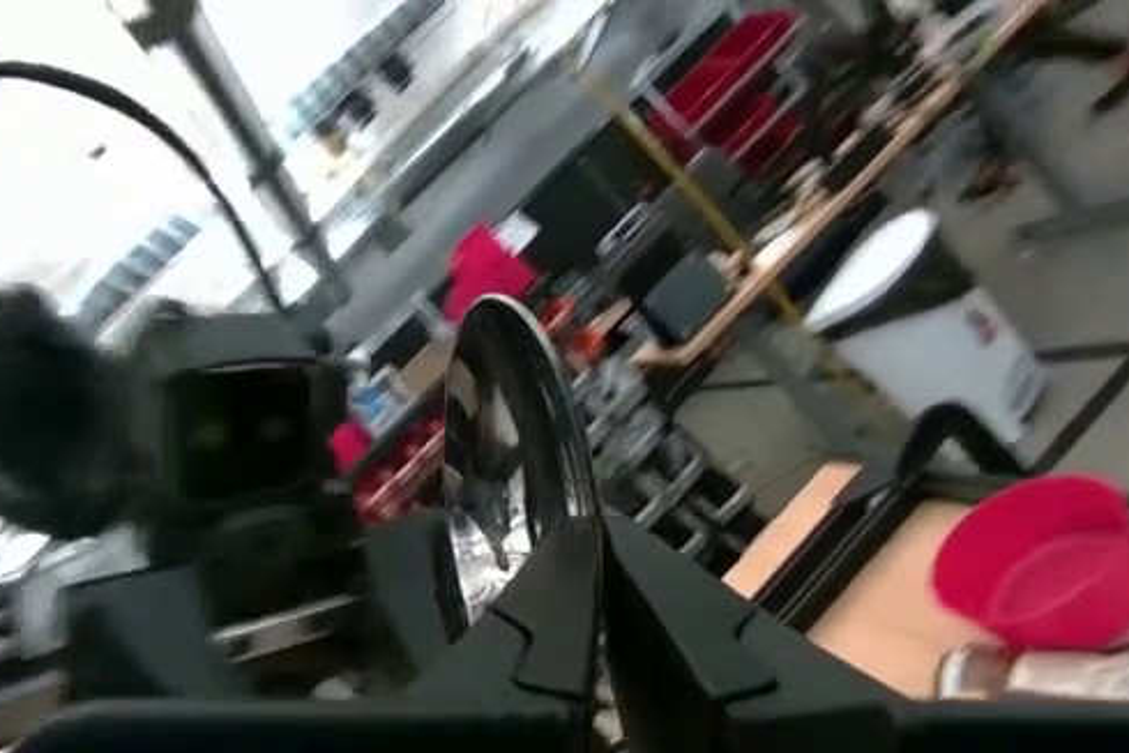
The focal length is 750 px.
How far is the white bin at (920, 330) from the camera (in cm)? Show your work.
True size ≈ 65.1 cm
Opposite edges: (850, 253), (1029, 412)
Size in pixels = √((1029 - 850)² + (412 - 253)²) = 239 px
Depth = focal length · true size / size in pixels = 750 · 65.1 / 239 = 204.3 cm
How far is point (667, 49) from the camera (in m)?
4.870
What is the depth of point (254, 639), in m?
0.203
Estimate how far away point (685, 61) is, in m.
4.862
